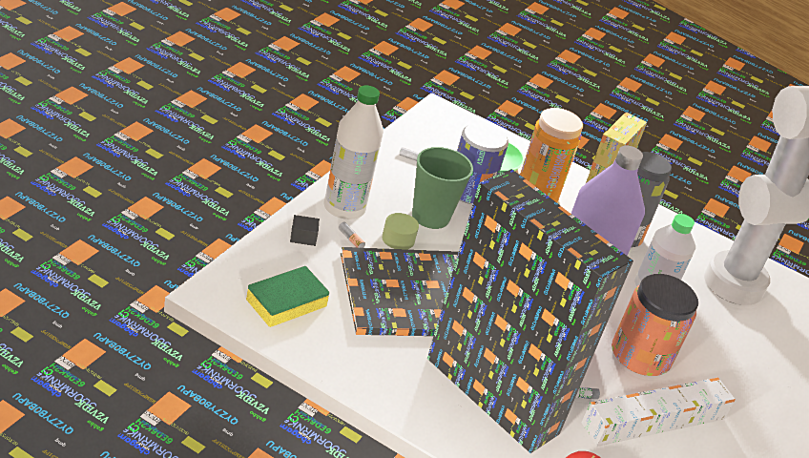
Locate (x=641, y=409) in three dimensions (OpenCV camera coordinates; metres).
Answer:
(0.301, 0.230, 1.440)

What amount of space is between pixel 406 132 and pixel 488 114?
152.5 cm

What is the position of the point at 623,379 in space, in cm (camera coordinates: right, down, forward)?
(29.7, 20.4, 153.8)

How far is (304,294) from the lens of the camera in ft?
4.930

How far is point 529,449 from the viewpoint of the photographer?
1398 millimetres

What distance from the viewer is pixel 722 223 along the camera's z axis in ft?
10.459

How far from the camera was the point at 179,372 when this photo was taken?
2363 millimetres

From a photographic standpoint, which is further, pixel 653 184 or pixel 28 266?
pixel 28 266

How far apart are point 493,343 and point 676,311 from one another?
0.267 meters

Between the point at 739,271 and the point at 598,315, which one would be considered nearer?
the point at 598,315

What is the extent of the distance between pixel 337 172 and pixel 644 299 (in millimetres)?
474

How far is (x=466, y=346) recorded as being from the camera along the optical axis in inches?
56.12

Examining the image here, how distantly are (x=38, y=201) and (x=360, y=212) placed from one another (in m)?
1.281

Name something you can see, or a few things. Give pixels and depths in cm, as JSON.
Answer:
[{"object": "jar", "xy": [551, 151], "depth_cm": 173.9}, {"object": "battery", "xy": [351, 235], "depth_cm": 164.1}]

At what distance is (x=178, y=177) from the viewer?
2.865 m

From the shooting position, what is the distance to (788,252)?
3143 millimetres

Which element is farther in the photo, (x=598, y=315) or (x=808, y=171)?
(x=808, y=171)

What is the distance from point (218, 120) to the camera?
3.093m
